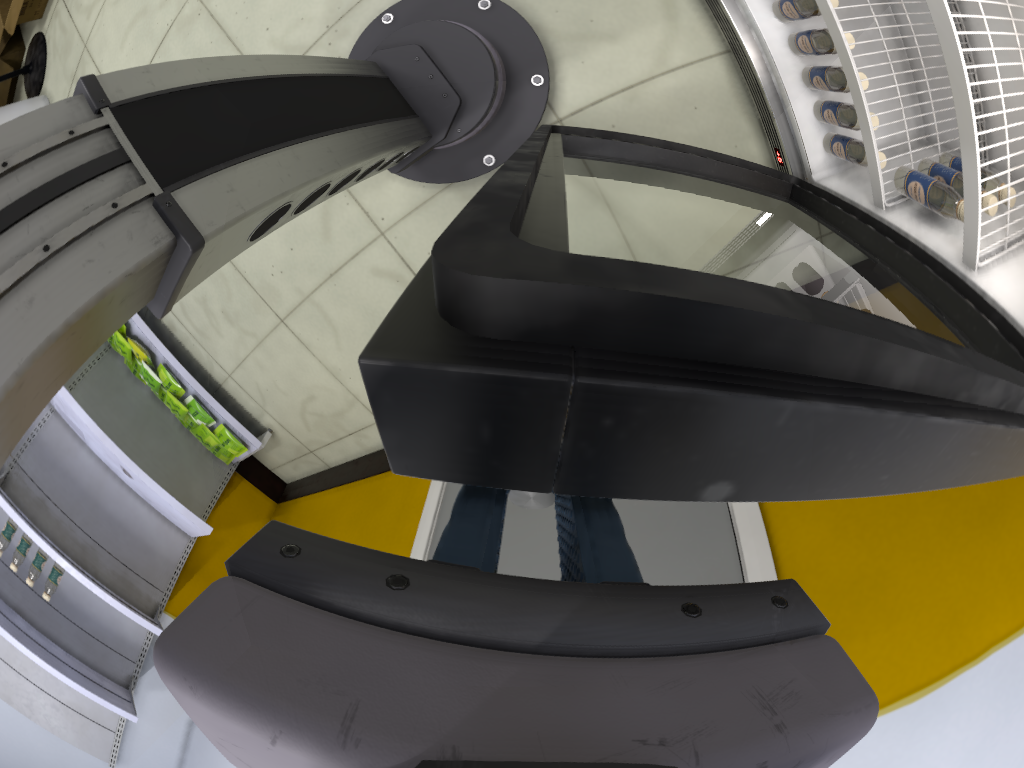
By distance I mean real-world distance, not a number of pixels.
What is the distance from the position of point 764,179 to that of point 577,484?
0.83 meters

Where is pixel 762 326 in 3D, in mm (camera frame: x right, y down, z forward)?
(60, -14, 78)

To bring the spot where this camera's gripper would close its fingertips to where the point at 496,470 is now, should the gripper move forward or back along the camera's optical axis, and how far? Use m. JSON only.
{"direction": "back", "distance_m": 0.099}

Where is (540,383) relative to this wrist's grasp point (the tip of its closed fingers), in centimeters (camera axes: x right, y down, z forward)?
(-0.6, -3.6, -12.2)

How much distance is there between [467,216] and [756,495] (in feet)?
0.42

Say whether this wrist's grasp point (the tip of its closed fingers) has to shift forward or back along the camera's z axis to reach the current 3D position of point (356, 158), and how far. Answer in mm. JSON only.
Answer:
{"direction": "forward", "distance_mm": 194}

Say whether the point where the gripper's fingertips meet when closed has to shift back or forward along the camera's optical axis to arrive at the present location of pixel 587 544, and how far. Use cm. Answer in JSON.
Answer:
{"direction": "back", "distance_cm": 10.1}

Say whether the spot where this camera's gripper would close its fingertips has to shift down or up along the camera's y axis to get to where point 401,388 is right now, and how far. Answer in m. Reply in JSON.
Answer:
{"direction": "up", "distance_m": 0.035}

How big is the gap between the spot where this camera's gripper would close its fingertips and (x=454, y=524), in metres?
0.10

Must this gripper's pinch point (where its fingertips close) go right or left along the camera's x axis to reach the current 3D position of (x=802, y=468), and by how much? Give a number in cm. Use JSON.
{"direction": "right", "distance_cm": 7.7}

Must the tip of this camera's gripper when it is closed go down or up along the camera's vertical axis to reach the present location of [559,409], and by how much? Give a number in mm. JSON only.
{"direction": "up", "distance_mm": 30}

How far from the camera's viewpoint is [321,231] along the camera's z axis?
3.127 ft

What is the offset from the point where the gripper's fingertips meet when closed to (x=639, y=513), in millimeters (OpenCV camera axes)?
(256, 237, 546)

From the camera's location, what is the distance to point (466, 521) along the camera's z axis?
0.355ft

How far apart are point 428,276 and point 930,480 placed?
0.23m

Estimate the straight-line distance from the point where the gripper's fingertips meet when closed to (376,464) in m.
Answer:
1.46

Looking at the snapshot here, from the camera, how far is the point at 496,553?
9.6 centimetres

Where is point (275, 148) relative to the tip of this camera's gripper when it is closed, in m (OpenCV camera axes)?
(-0.244, -0.268, 0.074)

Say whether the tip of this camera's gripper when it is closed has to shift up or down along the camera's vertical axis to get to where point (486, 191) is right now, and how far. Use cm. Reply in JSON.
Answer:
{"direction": "up", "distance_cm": 11.4}

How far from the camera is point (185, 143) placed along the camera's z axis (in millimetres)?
188
